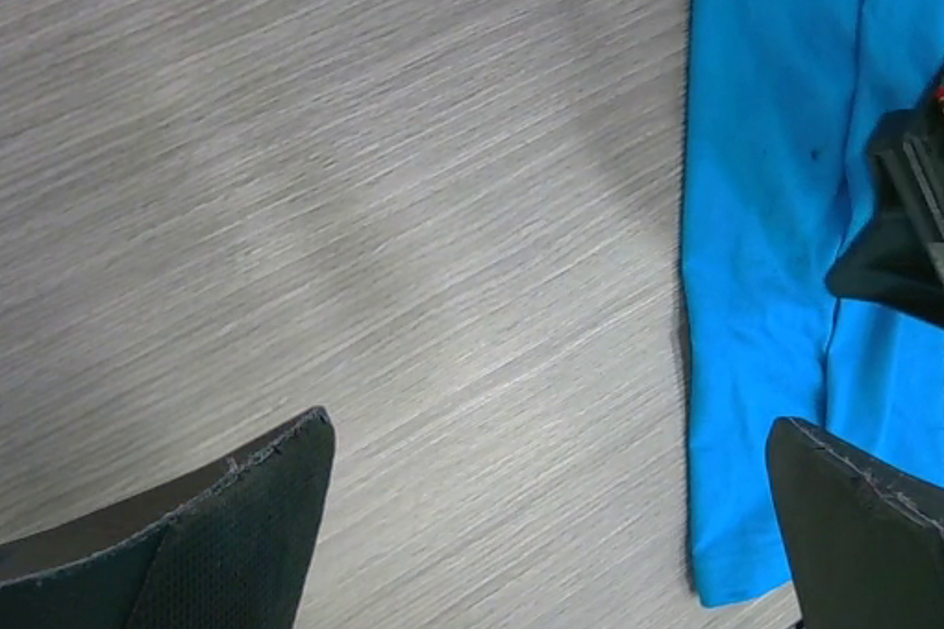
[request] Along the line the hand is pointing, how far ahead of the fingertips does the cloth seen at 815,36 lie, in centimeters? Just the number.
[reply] 28.0
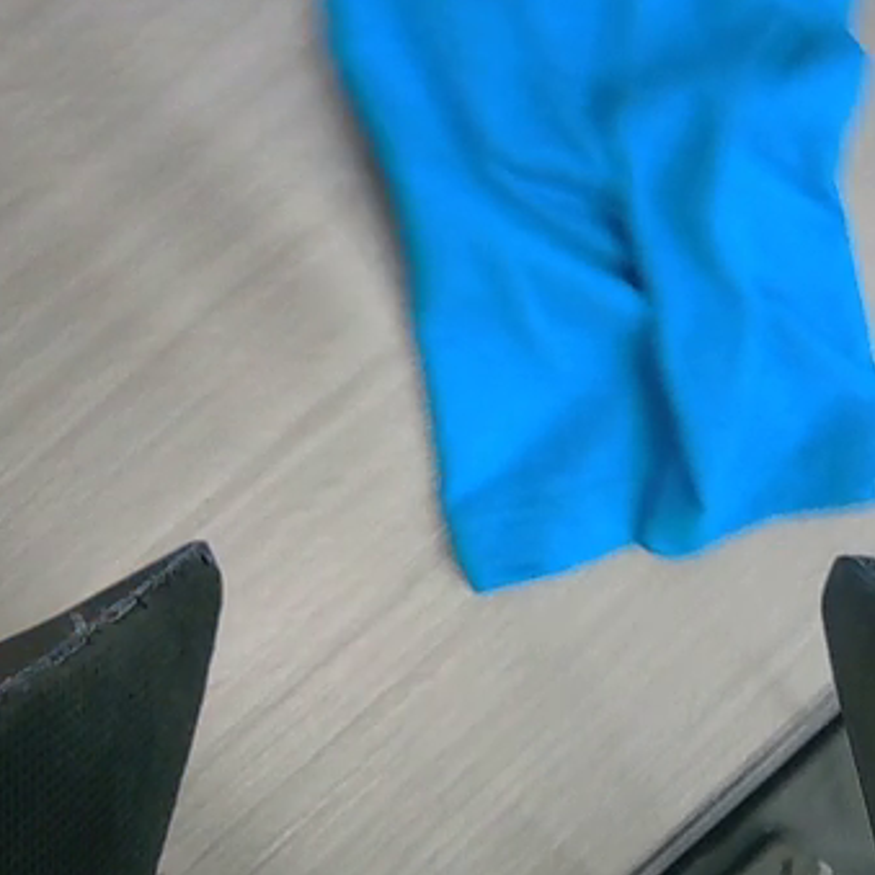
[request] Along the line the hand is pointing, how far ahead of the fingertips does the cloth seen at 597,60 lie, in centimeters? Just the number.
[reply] 22.4
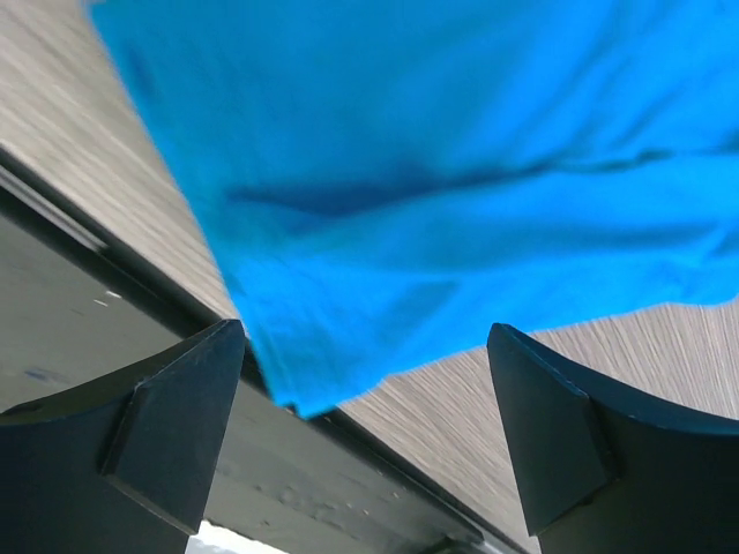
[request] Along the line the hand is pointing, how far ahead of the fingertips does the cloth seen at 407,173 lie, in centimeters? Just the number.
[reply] 5.5
